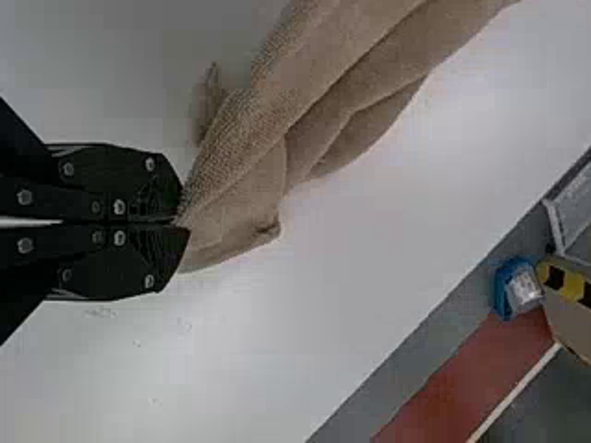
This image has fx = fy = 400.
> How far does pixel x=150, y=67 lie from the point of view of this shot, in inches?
11.3 inches.
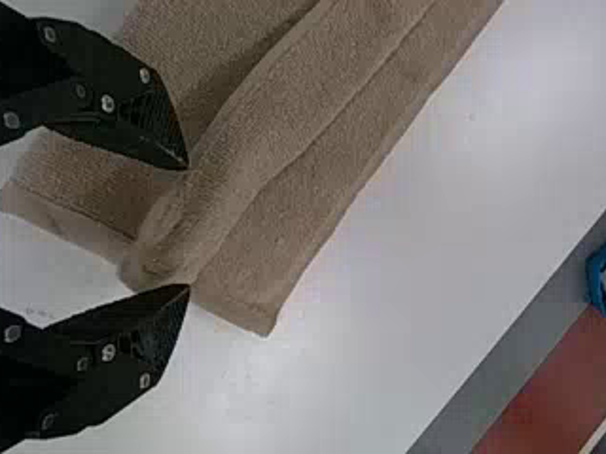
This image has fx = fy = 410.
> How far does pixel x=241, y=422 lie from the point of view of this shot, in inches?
11.7 inches.
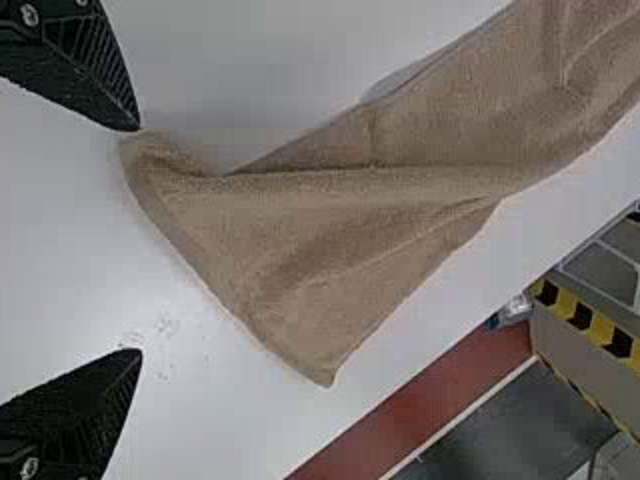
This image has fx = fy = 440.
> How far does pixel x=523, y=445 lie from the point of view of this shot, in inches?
149.3 inches.
